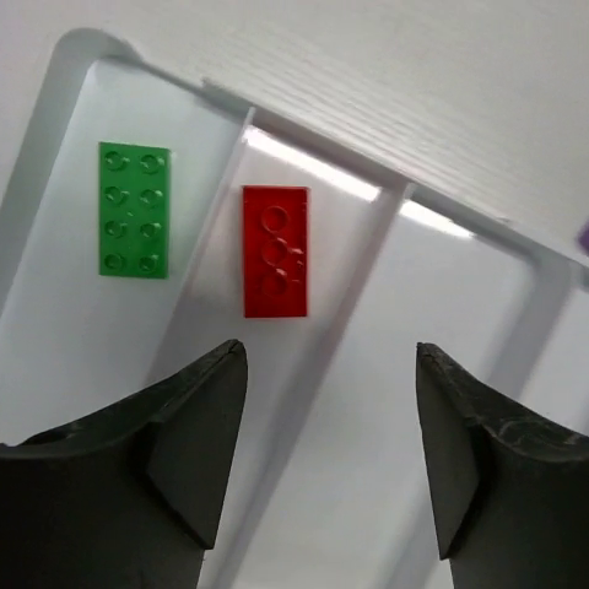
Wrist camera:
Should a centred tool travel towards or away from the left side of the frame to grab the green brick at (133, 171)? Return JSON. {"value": "towards"}
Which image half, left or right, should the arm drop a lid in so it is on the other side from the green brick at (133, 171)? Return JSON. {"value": "right"}
